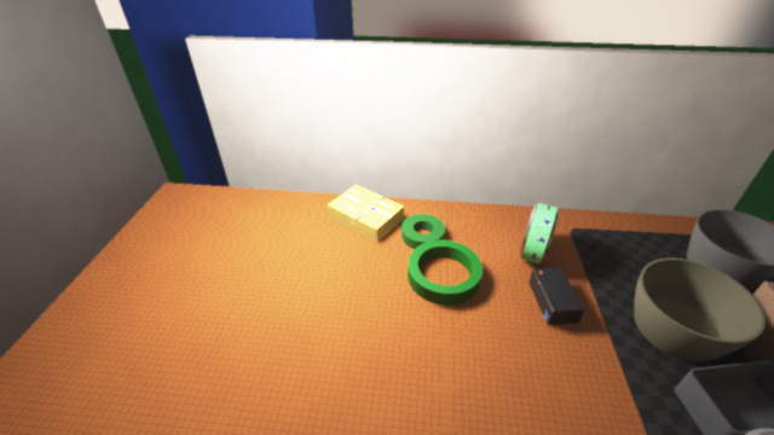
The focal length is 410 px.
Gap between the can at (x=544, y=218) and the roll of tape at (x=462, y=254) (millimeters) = 59 mm
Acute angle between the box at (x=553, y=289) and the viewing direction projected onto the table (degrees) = 4°
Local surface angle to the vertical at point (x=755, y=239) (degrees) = 11°
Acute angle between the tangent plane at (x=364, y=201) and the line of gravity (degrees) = 90°
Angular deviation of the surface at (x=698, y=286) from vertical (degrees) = 14°
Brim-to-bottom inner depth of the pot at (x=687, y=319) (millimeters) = 58 mm
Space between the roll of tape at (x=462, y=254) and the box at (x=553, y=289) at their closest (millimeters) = 67 mm
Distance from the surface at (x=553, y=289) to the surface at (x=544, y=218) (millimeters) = 97 mm
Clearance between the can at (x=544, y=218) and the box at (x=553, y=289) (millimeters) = 14 mm
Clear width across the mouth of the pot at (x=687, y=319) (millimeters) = 120 mm
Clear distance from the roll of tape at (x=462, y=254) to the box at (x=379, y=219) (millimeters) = 68 mm
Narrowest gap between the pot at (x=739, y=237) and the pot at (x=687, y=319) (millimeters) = 45 mm
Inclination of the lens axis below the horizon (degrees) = 39°
